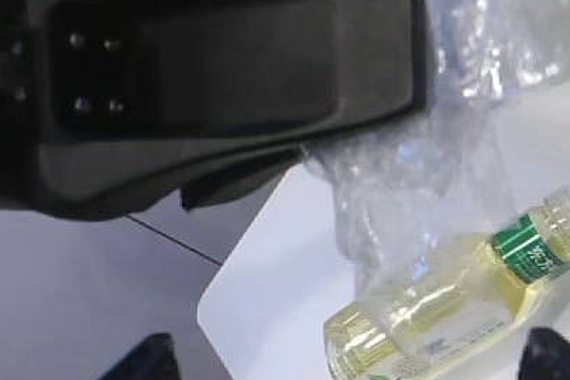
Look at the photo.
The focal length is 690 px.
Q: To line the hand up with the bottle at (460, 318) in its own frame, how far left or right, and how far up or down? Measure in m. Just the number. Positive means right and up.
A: (0.081, -0.179)
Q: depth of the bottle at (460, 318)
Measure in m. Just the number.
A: 0.448
